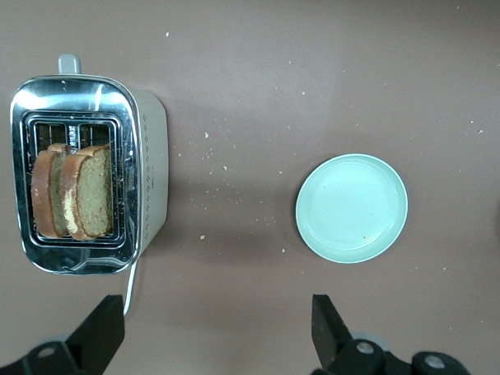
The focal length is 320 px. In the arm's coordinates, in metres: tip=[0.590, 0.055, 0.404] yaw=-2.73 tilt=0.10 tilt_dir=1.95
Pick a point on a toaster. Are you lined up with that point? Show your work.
Toaster: pixel (80, 110)
Spot straight below the gripper: (234, 171)
Gap right in the image ≈ -0.173 m
Gap up in the image ≈ 0.105 m
Image right, in the arm's axes = (cos(yaw), sin(yaw)) = (cos(-2.73), sin(-2.73)) = (-0.916, -0.400)
Image up, in the arm's axes = (-sin(yaw), cos(yaw)) = (0.400, -0.916)
Move = gap right × image right + gap up × image up = -0.173 × (-0.916, -0.400) + 0.105 × (0.400, -0.916) = (0.200, -0.027) m
Goal = tip + move = (0.590, 0.055) + (0.200, -0.027) = (0.790, 0.028) m
Length of the move = √(0.200² + (-0.027)²) = 0.202 m
Lined up (within 0.02 m)? 0.202 ≥ 0.02, so no
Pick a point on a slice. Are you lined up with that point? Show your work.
Slice: pixel (85, 175)
Spot straight below the gripper: (234, 171)
Gap right in the image ≈ -0.157 m
Gap up in the image ≈ 0.036 m
Image right, in the arm's axes = (cos(yaw), sin(yaw)) = (cos(-2.73), sin(-2.73)) = (-0.916, -0.400)
Image up, in the arm's axes = (-sin(yaw), cos(yaw)) = (0.400, -0.916)
Move = gap right × image right + gap up × image up = -0.157 × (-0.916, -0.400) + 0.036 × (0.400, -0.916) = (0.158, 0.030) m
Goal = tip + move = (0.590, 0.055) + (0.158, 0.030) = (0.748, 0.085) m
Length of the move = √(0.158² + 0.030²) = 0.161 m
Lined up (within 0.02 m)? 0.161 ≥ 0.02, so no
